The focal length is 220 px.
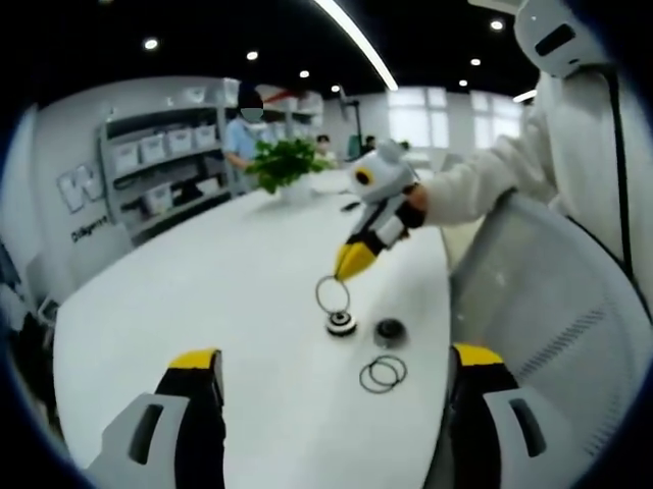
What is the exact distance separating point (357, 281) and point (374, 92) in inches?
215.75

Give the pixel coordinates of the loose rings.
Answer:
[380,374]

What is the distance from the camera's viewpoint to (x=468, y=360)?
0.259 ft

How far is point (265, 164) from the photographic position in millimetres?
808

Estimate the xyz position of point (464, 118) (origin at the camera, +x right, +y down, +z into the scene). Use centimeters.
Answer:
(300.7, -297.5, 355.8)

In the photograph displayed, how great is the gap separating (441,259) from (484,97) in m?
5.448

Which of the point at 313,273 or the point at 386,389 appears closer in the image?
the point at 386,389

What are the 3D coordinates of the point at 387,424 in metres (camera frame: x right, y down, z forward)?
(0.055, 0.174, 0.160)

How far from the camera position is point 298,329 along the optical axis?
0.297 m

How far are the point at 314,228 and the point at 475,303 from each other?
484 millimetres

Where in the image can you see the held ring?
(334, 293)

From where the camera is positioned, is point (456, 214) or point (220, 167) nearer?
point (456, 214)

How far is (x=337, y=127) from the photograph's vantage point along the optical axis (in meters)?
4.616

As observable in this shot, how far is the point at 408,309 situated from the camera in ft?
1.015

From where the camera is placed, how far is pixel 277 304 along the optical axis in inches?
13.87

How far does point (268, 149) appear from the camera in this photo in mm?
834

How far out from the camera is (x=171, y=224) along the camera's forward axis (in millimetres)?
2072

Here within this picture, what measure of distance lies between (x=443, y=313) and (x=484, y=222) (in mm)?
184

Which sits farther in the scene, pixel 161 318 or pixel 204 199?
pixel 204 199
